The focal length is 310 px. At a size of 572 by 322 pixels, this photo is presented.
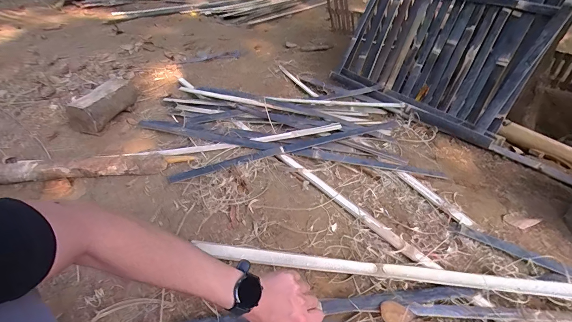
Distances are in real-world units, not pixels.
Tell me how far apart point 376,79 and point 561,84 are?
3.484ft

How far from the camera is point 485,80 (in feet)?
3.812

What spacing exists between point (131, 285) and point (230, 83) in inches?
42.65

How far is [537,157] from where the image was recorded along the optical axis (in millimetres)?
1080

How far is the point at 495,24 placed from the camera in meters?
1.126

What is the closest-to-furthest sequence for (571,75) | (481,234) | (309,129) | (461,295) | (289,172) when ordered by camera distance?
(461,295)
(481,234)
(289,172)
(309,129)
(571,75)

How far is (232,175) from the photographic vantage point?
37.32 inches

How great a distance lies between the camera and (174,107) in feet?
4.328

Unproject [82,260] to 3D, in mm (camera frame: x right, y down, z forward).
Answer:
(-217, 106, 331)

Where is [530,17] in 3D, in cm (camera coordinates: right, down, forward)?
(82.4, -48.3, 104.6)

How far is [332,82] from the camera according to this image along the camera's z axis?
5.547 ft

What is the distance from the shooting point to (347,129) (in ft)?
3.839

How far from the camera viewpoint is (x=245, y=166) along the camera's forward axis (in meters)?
0.973

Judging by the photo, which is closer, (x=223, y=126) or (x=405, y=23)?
(x=223, y=126)

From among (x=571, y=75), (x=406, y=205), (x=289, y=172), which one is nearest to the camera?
(x=406, y=205)

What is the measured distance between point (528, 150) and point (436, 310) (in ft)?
2.592

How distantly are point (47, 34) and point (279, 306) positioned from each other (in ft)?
8.565

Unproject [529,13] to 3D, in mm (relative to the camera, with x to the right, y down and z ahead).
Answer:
(820, -496, 1042)

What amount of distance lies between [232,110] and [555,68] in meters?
1.736

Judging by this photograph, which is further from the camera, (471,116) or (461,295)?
(471,116)

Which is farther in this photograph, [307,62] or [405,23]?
[307,62]

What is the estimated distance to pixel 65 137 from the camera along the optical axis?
1.190 meters

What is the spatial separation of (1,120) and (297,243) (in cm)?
135.3
